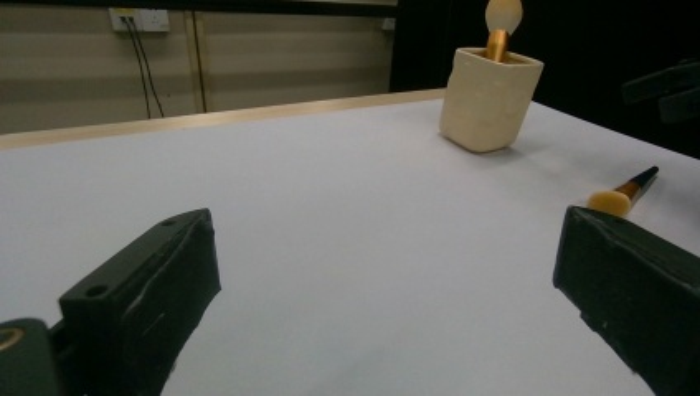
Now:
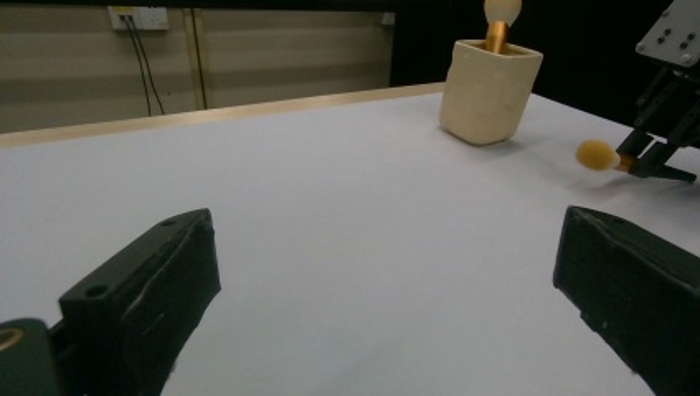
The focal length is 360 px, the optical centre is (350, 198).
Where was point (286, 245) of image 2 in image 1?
[285, 251]
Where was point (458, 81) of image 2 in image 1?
[458, 89]
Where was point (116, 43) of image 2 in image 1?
[116, 45]
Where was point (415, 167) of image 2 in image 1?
[415, 174]
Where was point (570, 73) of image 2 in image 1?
[569, 81]
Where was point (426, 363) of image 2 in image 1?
[426, 374]
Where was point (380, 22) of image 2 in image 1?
[381, 27]
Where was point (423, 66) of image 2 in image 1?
[423, 72]
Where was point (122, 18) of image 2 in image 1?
[123, 20]
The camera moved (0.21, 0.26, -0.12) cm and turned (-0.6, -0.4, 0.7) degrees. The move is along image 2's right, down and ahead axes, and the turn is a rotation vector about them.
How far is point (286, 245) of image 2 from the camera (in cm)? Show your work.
Match in image 1: (285, 251)
Lens distortion: small
With the camera's turn undone = (285, 251) rotated by (0.6, 0.4, -0.7) degrees = (288, 248)
Shift in y = 248 - 245 = 3 px, too small to triangulate
Depth by eye ≈ 26.5 cm
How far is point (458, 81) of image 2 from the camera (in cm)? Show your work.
Match in image 1: (458, 89)
Lens distortion: small
With the camera's turn undone = (458, 89) rotated by (0.6, 0.4, -0.7) degrees = (460, 83)
Shift in x = 460 - 458 = 2 px, too small to triangulate
Depth by eye ≈ 42.7 cm
